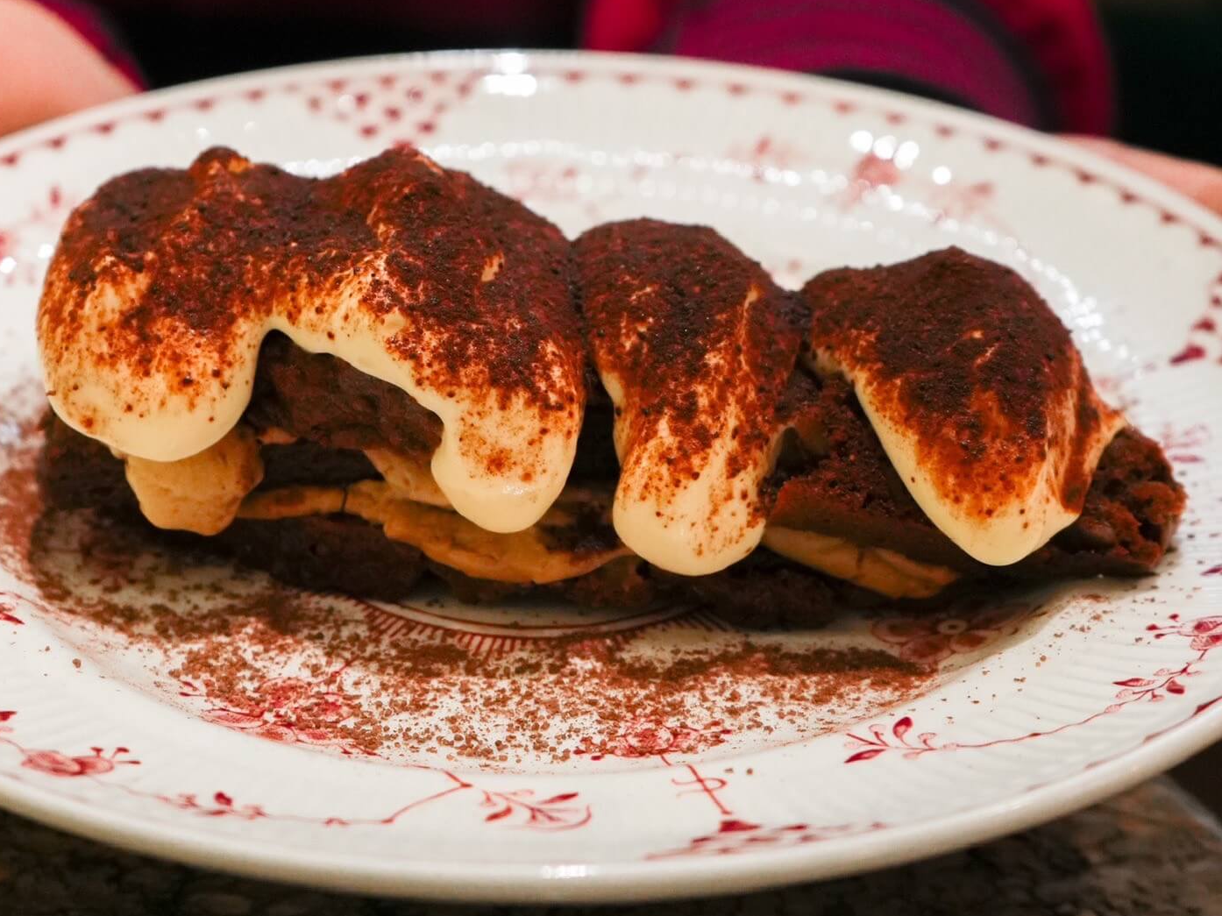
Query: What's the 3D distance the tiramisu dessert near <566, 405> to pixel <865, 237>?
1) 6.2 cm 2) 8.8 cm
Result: 2) 8.8 cm
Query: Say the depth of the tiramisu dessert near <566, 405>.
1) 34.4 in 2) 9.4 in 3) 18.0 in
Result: 3) 18.0 in
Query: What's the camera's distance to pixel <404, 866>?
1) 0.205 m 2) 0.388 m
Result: 2) 0.388 m
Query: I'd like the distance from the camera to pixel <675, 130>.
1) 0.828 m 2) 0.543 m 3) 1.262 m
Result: 2) 0.543 m
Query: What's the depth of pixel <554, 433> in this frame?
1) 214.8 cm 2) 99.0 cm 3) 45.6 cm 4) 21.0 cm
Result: 3) 45.6 cm
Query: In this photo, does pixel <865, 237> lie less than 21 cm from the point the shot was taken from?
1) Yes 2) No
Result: 2) No
